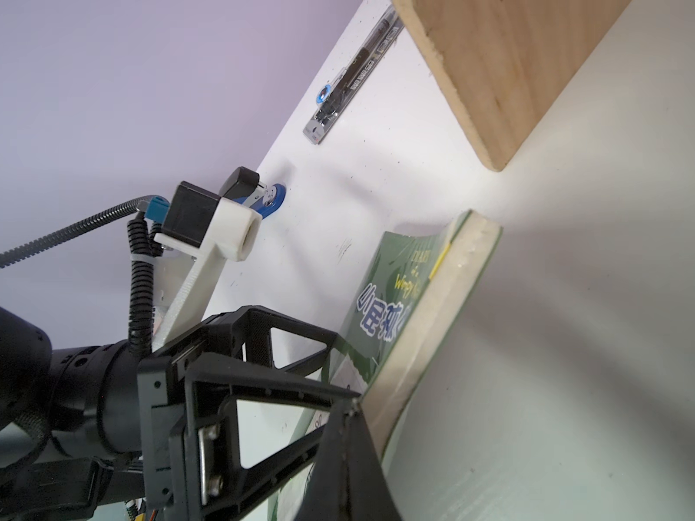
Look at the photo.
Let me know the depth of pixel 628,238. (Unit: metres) about 0.14 m
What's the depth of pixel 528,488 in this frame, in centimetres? about 14 cm
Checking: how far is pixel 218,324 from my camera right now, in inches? about 7 in
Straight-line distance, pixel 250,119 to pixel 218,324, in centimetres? about 41 cm
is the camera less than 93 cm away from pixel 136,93 yep
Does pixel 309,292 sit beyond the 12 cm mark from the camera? yep
